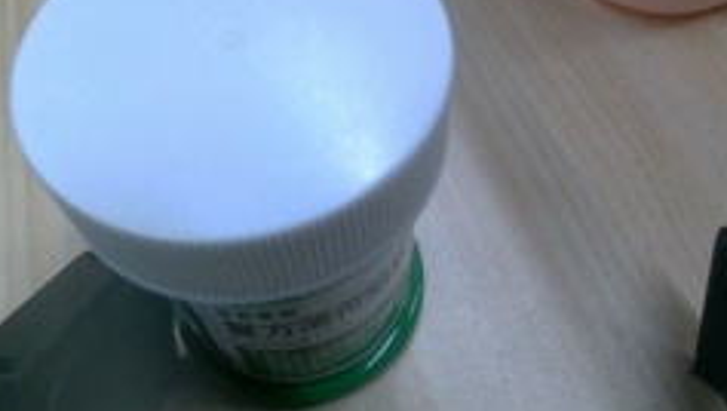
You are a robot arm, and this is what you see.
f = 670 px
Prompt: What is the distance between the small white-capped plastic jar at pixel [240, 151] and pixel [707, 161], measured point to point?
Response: 94 mm

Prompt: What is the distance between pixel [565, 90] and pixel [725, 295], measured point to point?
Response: 56 mm

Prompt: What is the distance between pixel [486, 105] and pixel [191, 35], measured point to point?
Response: 73 mm

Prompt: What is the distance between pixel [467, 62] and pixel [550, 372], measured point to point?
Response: 62 mm

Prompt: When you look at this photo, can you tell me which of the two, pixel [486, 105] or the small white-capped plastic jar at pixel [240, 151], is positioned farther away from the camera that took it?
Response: Pixel [486, 105]

